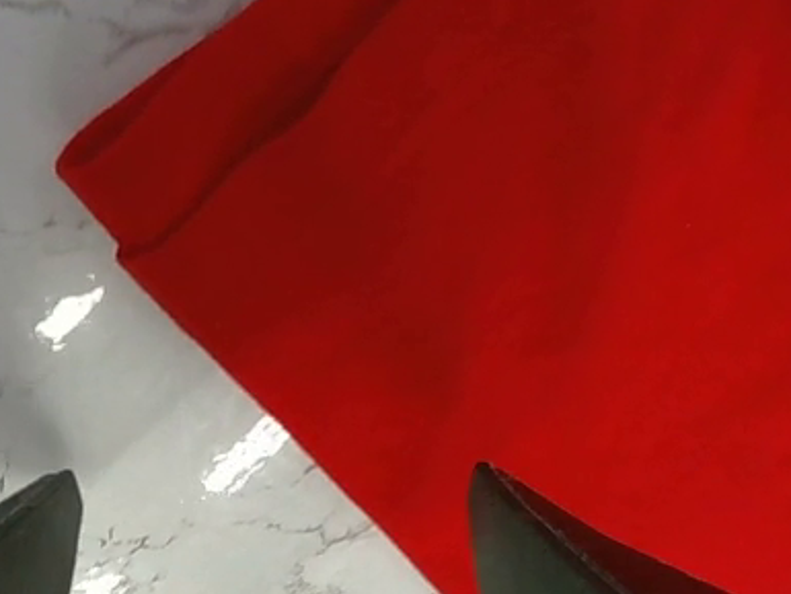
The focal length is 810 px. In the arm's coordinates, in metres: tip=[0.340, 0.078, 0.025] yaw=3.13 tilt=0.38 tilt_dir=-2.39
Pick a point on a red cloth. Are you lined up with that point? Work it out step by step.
Red cloth: pixel (539, 190)
Going straight down, the gripper lands at: (247, 433)
Gap right in the picture ~ 0.054 m
Gap up in the picture ~ 0.047 m
Picture right, in the arm's axes = (cos(yaw), sin(yaw)) = (cos(3.13), sin(3.13)) = (-1.000, 0.012)
Picture up, in the arm's axes = (-sin(yaw), cos(yaw)) = (-0.012, -1.000)
Move = gap right * picture right + gap up * picture up = 0.054 * (-1.000, 0.012) + 0.047 * (-0.012, -1.000) = (-0.055, -0.046) m
Goal = tip + move = (0.340, 0.078) + (-0.055, -0.046) = (0.285, 0.032) m
Length of the move = sqrt((-0.055)**2 + (-0.046)**2) = 0.072 m
Lined up (within 0.02 m)? 0.072 >= 0.02, so no
